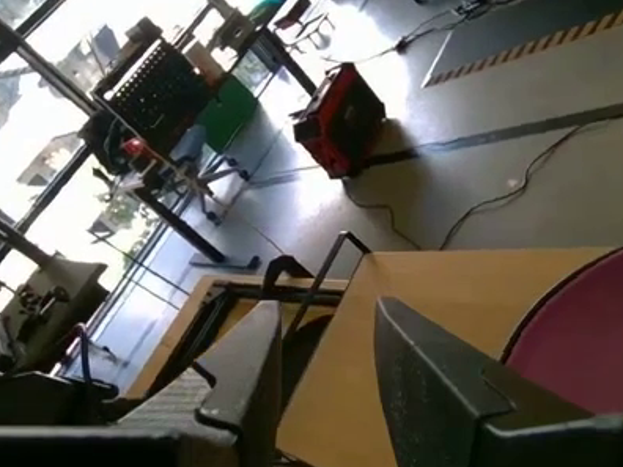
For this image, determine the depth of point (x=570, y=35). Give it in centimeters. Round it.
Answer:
The camera is 227 cm from point (x=570, y=35).
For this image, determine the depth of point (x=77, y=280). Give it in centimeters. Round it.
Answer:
The camera is 112 cm from point (x=77, y=280).
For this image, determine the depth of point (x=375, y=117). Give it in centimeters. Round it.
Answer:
The camera is 280 cm from point (x=375, y=117).
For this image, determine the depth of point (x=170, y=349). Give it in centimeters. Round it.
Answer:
The camera is 91 cm from point (x=170, y=349).
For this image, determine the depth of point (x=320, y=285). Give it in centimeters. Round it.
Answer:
The camera is 75 cm from point (x=320, y=285).
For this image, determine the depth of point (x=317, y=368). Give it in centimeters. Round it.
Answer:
The camera is 44 cm from point (x=317, y=368).
